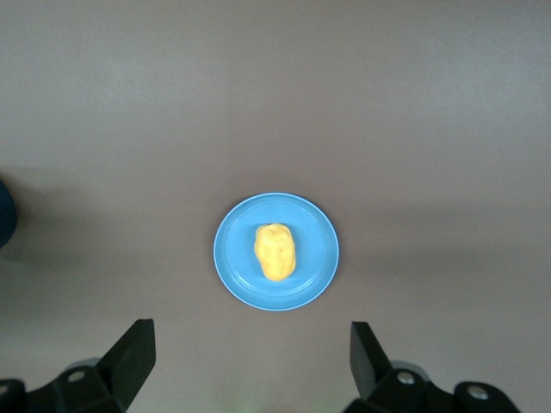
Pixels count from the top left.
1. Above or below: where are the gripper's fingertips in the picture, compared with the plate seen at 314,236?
Below.
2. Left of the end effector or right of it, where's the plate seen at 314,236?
right
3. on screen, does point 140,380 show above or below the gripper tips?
Below.
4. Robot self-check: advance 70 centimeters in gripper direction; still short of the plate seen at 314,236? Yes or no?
No.
